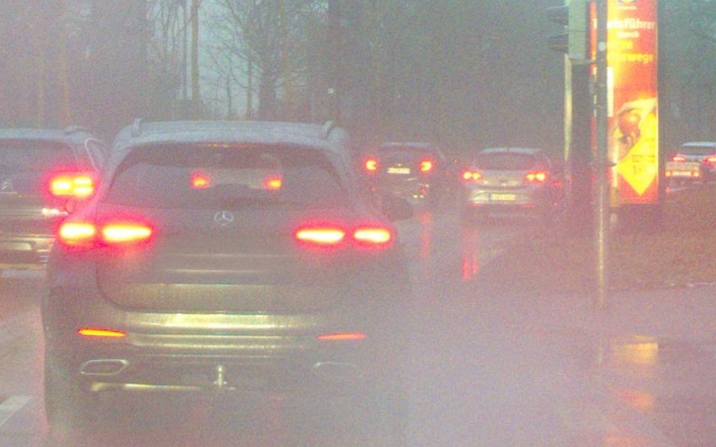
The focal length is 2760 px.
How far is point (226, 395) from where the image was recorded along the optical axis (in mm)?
12991

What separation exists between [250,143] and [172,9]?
2.41ft

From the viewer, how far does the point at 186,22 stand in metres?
12.9

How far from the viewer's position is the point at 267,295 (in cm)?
1302

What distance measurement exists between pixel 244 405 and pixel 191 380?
0.92 feet

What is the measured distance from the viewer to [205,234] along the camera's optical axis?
13052mm

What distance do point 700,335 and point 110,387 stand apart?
13.9 metres

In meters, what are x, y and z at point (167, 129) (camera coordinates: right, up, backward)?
(-0.90, 0.44, -12.99)

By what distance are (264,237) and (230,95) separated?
691 mm

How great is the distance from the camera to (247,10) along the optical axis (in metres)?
13.0

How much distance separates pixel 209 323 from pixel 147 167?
2.59ft

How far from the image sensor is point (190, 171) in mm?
12991

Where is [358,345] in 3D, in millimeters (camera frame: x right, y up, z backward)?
(2, -575, -13036)

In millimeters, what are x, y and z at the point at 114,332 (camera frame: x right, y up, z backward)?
(-1150, -511, -13026)

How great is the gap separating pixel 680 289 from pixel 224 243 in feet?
45.2

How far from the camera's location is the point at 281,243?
513 inches

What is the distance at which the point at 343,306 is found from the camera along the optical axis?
13035mm

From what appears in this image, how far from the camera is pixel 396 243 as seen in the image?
1307 centimetres
